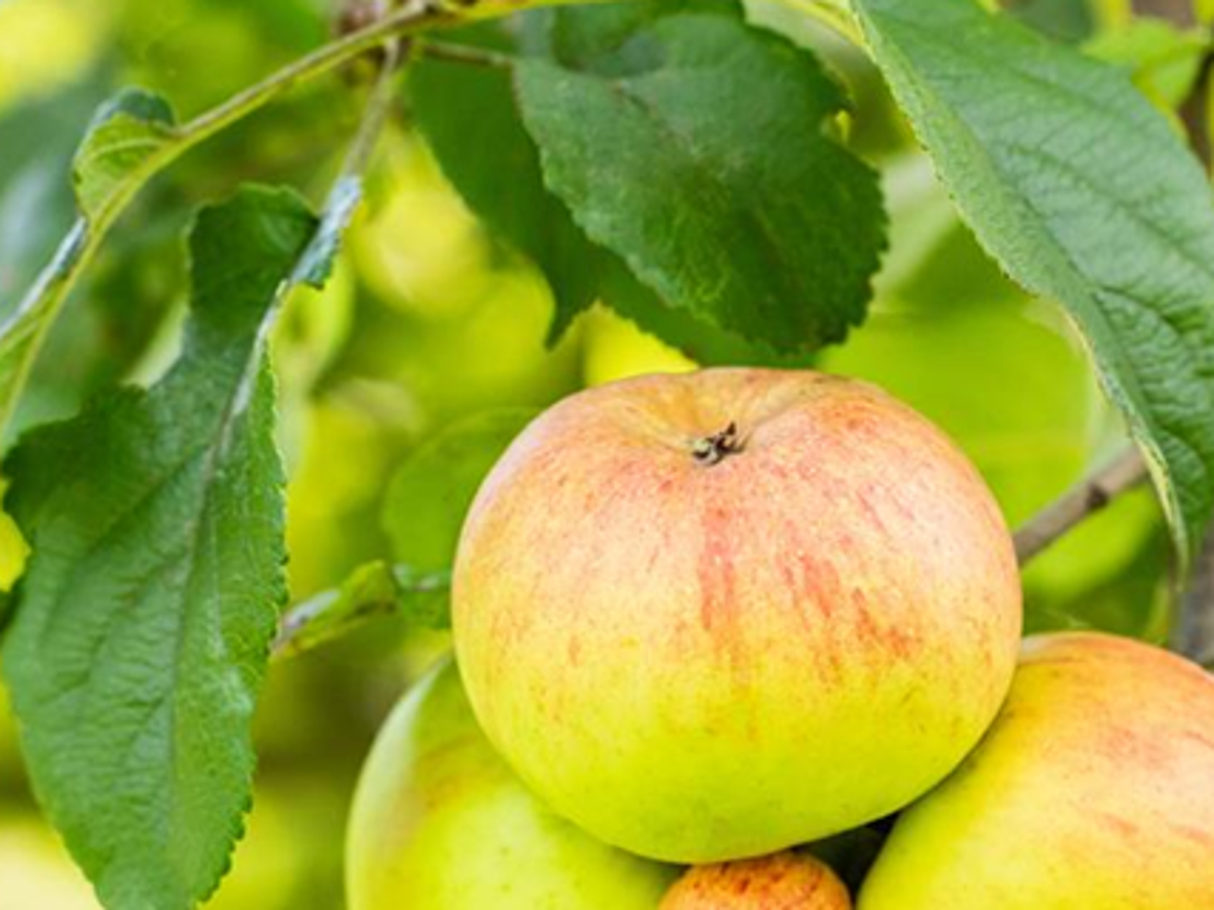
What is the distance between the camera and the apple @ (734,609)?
0.479 meters
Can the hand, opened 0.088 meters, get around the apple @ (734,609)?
Yes
